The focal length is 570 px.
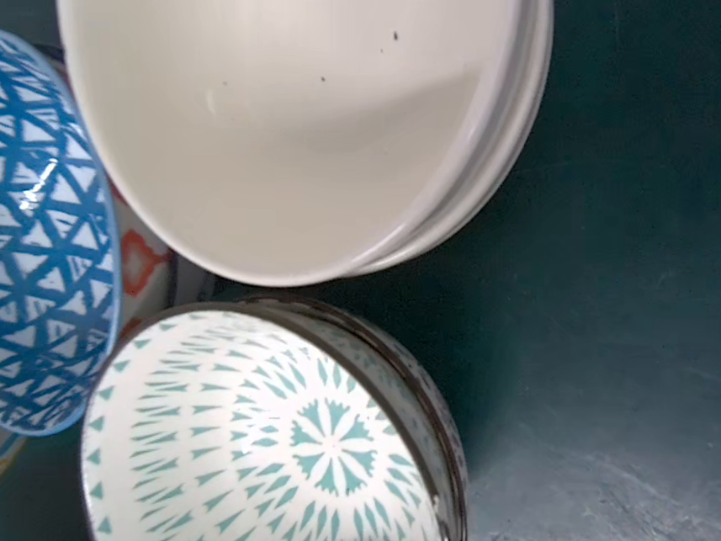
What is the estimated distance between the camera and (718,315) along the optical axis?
6.63 inches

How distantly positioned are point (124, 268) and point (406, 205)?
0.284 feet

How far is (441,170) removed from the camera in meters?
0.119

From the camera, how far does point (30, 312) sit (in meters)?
0.220

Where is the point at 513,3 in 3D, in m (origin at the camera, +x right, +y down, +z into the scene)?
(0.029, -0.046, 0.110)

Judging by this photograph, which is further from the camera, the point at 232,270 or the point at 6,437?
the point at 6,437

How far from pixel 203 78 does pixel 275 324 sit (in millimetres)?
75

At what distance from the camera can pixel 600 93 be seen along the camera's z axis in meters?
0.180

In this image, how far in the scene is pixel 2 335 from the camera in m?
0.213

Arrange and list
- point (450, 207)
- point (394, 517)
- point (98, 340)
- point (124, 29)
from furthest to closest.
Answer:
point (98, 340)
point (394, 517)
point (124, 29)
point (450, 207)

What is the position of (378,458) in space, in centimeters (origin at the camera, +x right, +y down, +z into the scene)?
(0.6, 6.0, 18.7)

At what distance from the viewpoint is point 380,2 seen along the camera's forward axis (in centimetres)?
17.5

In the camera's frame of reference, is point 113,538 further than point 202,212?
Yes

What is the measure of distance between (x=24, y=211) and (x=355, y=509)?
6.38 inches

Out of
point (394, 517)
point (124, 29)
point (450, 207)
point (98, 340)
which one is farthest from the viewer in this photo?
point (98, 340)

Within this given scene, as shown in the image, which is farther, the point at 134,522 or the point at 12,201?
the point at 12,201

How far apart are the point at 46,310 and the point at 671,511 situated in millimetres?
234

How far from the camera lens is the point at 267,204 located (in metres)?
0.152

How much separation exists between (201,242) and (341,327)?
0.130 ft

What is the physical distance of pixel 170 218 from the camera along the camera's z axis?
14.5 cm

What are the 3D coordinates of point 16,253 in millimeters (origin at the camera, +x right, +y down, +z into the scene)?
(-130, -5, 223)

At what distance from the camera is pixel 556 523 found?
0.620 feet

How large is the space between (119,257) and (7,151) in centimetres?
9.0
